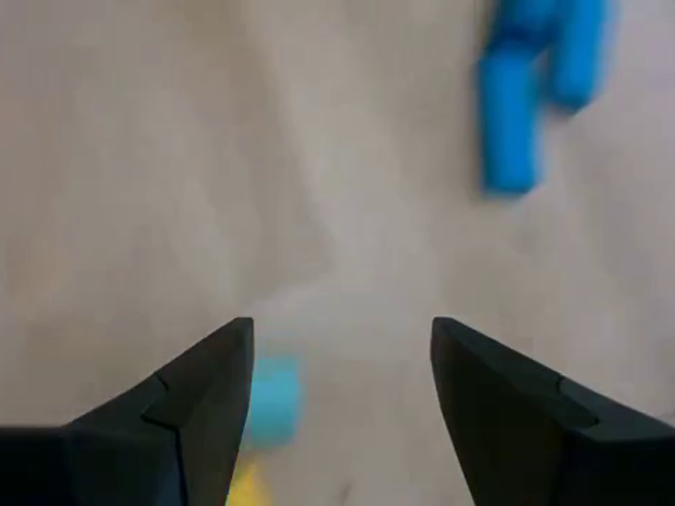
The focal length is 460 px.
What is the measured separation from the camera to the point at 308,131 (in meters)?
0.23

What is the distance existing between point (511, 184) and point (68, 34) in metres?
0.23

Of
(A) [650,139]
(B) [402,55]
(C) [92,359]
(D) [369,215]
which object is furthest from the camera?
(A) [650,139]

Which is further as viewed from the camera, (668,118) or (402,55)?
(668,118)

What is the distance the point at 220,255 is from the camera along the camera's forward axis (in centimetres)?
20.4

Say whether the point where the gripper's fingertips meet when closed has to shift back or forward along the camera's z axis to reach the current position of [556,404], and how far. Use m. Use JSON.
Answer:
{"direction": "back", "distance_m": 0.042}

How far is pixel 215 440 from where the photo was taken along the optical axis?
73 mm

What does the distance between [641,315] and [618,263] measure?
3.0 centimetres

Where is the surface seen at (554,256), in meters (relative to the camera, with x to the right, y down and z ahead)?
(0.113, 0.002, 0.249)

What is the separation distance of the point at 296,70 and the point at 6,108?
0.14 meters

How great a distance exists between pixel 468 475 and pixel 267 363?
0.405 feet

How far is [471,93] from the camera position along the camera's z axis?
25.5 cm

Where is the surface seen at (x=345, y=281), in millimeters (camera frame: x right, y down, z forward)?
(3, 14, 217)

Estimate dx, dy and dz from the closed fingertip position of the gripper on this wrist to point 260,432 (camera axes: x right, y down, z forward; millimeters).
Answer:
(-33, 53, 71)

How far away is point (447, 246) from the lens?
9.20 inches

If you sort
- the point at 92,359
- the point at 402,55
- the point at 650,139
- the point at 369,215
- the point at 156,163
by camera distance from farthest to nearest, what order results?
the point at 650,139
the point at 402,55
the point at 369,215
the point at 156,163
the point at 92,359

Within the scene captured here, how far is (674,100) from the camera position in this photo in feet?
0.95

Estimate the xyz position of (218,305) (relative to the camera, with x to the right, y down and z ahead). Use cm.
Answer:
(-5.3, 2.3, 19.9)

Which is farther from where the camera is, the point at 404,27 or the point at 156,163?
the point at 404,27

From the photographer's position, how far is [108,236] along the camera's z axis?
0.631ft

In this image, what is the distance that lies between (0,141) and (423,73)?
8.22 inches

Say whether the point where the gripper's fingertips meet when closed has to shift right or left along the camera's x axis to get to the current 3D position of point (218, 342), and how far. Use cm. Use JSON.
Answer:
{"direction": "left", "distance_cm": 2.5}

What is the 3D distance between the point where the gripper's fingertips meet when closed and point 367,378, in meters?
0.11

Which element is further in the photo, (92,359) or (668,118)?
(668,118)

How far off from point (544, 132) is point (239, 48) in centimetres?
17.2

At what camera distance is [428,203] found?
0.773 feet

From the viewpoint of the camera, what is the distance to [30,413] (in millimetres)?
172
